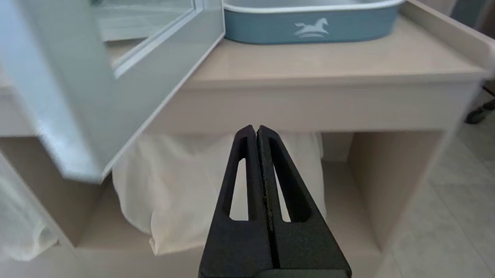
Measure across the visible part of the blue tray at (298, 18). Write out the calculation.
Physical size ≈ 29.8 cm
Endpoints: (225, 18), (396, 18)
Size in pixels = 396 − 225 = 171 px
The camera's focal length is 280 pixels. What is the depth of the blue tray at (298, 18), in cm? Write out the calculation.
Depth = focal length × physical size / size in pixels = 280 × 29.8 / 171 = 48.8 cm
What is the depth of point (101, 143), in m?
0.225
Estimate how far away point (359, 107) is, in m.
0.433
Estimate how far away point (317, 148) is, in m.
0.671
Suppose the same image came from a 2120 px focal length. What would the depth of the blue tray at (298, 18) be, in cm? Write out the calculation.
Depth = focal length × physical size / size in pixels = 2120 × 29.8 / 171 = 369.5 cm
